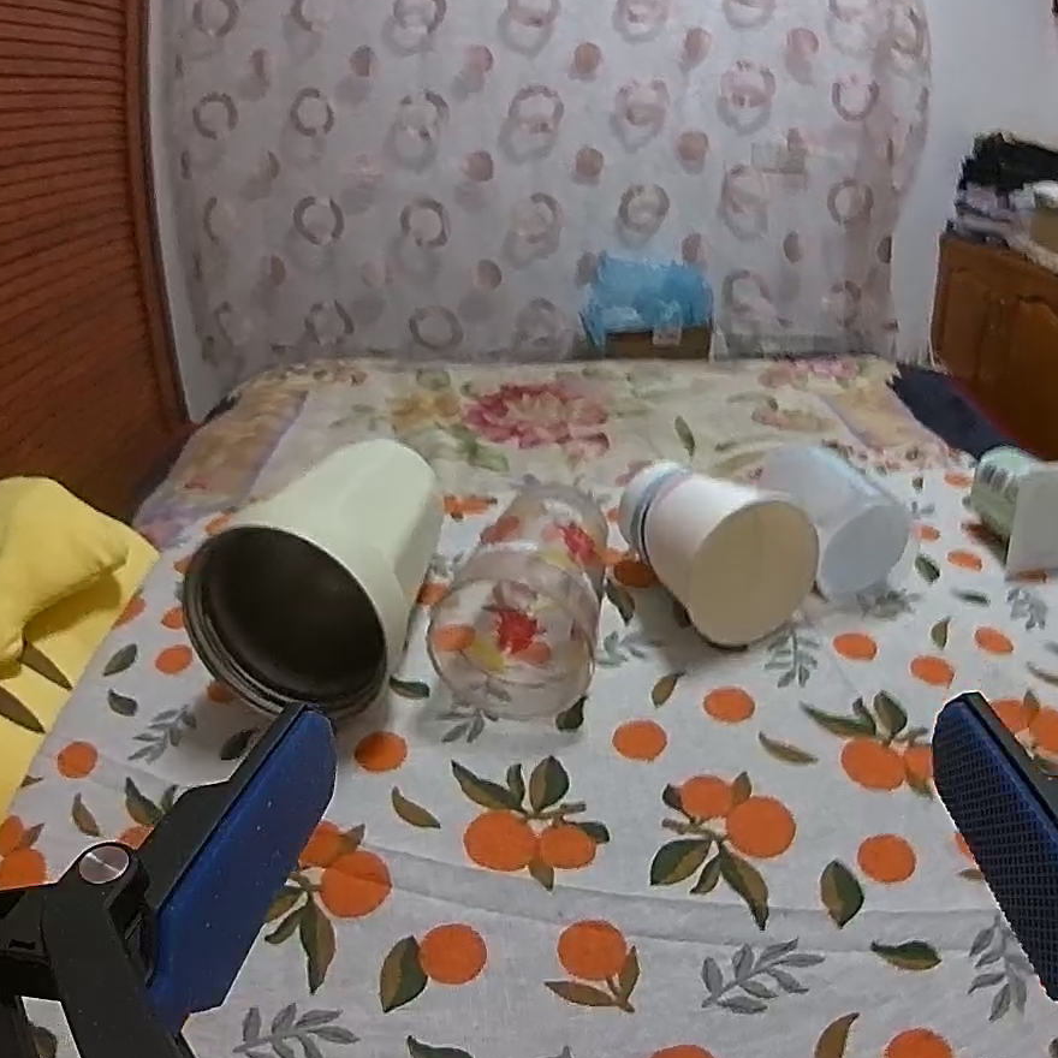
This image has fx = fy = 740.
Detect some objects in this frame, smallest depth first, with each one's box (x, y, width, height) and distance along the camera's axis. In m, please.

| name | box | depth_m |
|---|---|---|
| clear floral glass cup | [427, 483, 181, 237] | 0.300 |
| white paper cup | [182, 440, 262, 279] | 0.305 |
| white paper cup | [622, 463, 198, 185] | 0.311 |
| white paper cup | [761, 446, 150, 154] | 0.341 |
| cardboard box | [604, 326, 108, 36] | 2.059 |
| blue plastic bag | [582, 255, 131, 95] | 2.111 |

